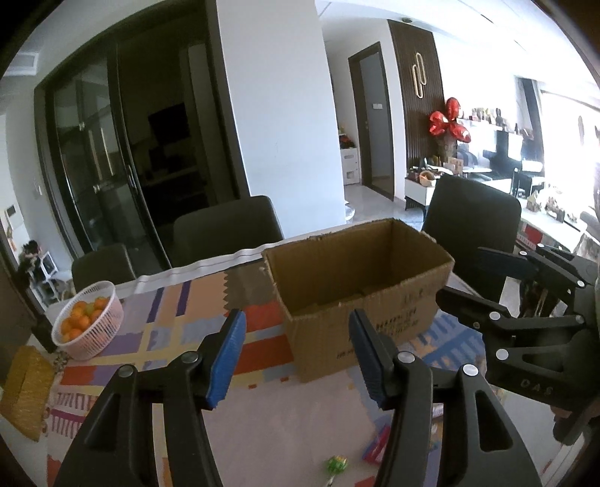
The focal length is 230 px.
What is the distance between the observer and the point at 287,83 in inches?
40.70

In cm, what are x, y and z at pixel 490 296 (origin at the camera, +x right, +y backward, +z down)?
(65.3, -56.8, 14.0)

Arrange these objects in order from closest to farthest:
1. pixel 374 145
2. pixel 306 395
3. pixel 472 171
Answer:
pixel 306 395 < pixel 472 171 < pixel 374 145

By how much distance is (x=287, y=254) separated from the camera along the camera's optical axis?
13.44 inches

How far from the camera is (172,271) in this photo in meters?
0.620

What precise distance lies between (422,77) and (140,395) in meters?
2.832

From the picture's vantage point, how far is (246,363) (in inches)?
13.34

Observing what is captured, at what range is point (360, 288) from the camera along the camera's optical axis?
1.384ft

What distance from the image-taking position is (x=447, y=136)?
1.918m

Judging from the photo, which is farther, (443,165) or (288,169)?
(443,165)

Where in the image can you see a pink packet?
(379, 446)

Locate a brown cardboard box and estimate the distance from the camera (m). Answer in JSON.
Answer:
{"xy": [360, 289], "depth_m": 0.421}

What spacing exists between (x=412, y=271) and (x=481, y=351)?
0.191 metres

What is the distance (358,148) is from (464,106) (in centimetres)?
180.0

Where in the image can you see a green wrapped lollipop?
(336,465)

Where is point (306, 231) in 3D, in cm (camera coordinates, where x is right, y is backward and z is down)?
(6.2, -152.6, -15.6)

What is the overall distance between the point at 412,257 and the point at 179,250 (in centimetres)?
70.2

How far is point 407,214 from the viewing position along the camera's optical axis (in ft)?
7.796

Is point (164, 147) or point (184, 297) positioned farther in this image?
point (164, 147)

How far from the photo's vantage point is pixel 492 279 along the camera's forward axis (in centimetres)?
55.2
